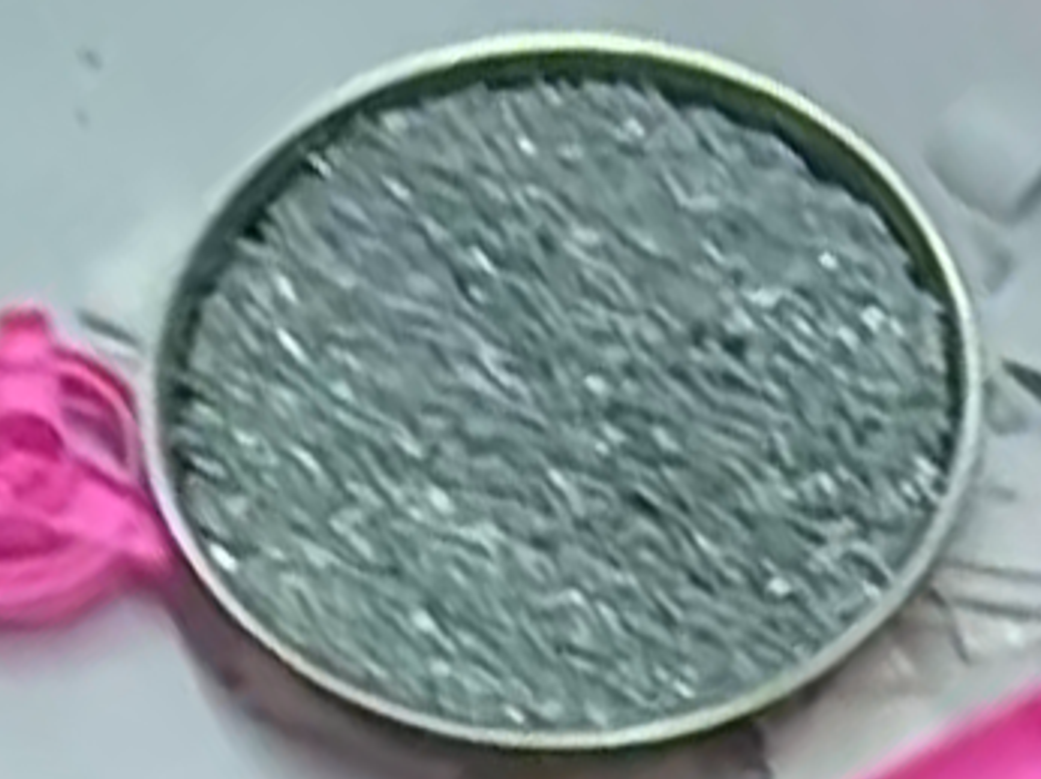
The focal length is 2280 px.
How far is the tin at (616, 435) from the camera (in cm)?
39.1
